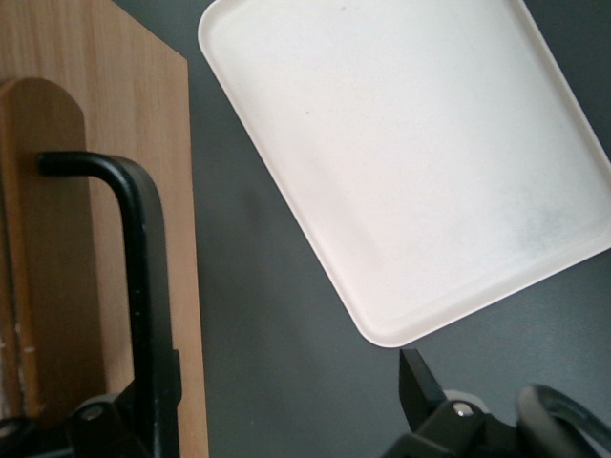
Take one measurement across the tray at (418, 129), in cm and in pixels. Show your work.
Real size ≈ 27.1 cm
Opposite edges: (282, 193), (548, 51)
Apparent size = sqrt((548 - 282)^2 + (193 - 51)^2) = 302 px
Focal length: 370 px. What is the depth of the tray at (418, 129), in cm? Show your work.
Distance from the camera = focal length * real size / apparent size = 370 * 27.1 / 302 = 33.2 cm
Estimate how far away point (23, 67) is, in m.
0.112
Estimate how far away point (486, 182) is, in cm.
34.2
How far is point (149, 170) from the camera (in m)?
0.189
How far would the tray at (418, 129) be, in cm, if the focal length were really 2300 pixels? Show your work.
Distance from the camera = focal length * real size / apparent size = 2300 * 27.1 / 302 = 206.4 cm
